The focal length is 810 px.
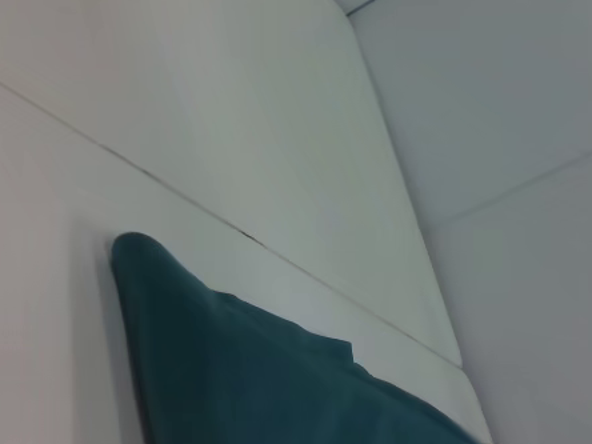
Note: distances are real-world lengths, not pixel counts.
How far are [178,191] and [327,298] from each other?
192mm

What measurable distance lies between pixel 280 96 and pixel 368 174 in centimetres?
19.9

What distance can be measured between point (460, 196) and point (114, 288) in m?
0.698

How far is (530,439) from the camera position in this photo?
0.902 metres

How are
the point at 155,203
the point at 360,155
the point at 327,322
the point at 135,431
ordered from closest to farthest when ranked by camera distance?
the point at 135,431 < the point at 155,203 < the point at 327,322 < the point at 360,155

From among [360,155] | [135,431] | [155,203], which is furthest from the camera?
[360,155]

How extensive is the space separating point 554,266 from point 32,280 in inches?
28.32

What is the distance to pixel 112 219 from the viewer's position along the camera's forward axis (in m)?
0.444

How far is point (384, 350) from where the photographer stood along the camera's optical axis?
2.393 feet

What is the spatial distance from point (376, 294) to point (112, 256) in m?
0.395

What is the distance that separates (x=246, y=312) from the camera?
19.93 inches

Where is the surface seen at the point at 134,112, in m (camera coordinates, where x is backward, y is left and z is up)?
(-0.515, 0.102, 0.069)

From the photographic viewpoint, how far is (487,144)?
3.424ft

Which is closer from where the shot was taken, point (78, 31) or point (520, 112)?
point (78, 31)

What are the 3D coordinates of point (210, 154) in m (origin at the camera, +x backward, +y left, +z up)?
(-0.588, 0.062, 0.049)

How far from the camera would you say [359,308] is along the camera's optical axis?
72.1cm

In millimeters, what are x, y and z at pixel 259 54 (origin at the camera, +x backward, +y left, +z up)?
(-785, 35, 162)

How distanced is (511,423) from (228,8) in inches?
21.60

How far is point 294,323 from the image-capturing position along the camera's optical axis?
21.92 inches

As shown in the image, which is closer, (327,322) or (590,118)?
(327,322)

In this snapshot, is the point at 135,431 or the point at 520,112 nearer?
the point at 135,431

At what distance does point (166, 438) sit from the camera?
1.268ft

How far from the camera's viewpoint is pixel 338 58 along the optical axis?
1066 millimetres
